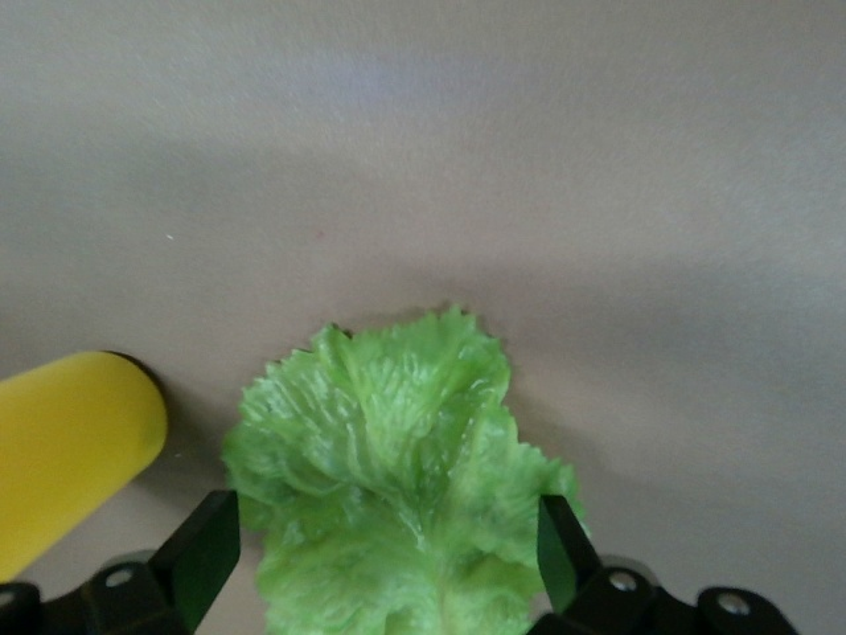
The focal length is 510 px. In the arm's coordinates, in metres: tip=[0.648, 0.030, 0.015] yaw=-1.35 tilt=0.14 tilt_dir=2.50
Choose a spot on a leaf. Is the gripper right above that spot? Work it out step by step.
Leaf: pixel (398, 491)
Spot straight below the gripper: (395, 495)
Offset right in the image ≈ 0.001 m
Offset up in the image ≈ 0.002 m
Image right, in the arm's axes = (cos(yaw), sin(yaw)) = (cos(-1.35), sin(-1.35)) = (0.219, -0.976)
Image up, in the arm's axes = (-sin(yaw), cos(yaw)) = (0.976, 0.219)
Move = offset right · image right + offset up · image up = 0.001 · (0.219, -0.976) + 0.002 · (0.976, 0.219) = (0.002, -0.001) m
Target = tip + move = (0.648, 0.030) + (0.002, -0.001) = (0.650, 0.029) m
Length of the move = √(0.002² + (-0.001)²) = 0.002 m
Lined up (within 0.02 m)? 0.002 < 0.02, so yes
